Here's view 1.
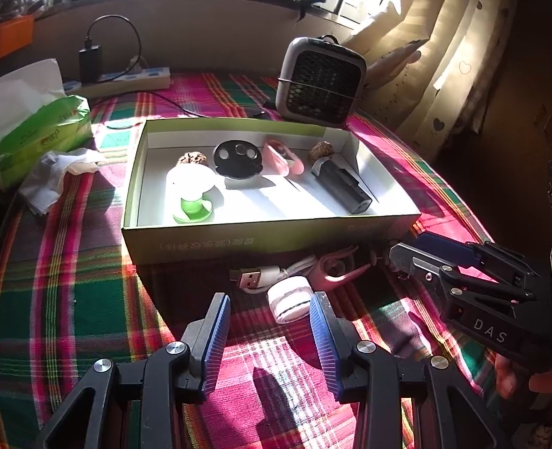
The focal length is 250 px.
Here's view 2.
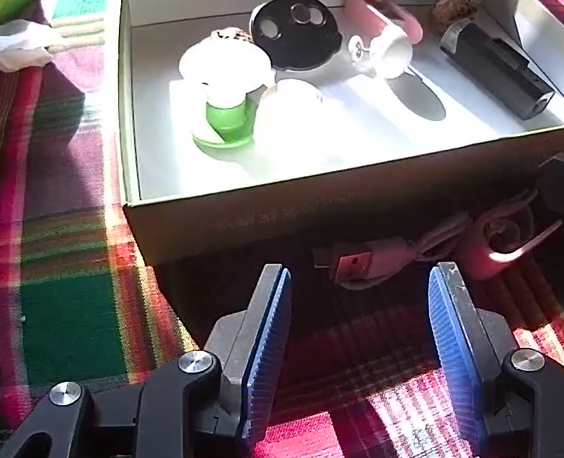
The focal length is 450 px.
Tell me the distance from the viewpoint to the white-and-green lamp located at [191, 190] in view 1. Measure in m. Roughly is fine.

approximately 0.16 meters

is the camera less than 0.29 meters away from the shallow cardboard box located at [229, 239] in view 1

yep

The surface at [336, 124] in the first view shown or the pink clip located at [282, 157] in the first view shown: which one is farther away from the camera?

the surface at [336, 124] in the first view shown

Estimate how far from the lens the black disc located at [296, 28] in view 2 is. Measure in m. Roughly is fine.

approximately 0.20 meters

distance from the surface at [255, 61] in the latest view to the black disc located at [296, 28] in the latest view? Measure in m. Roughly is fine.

approximately 0.05 meters

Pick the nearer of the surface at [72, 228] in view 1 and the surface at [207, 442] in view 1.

the surface at [207, 442] in view 1

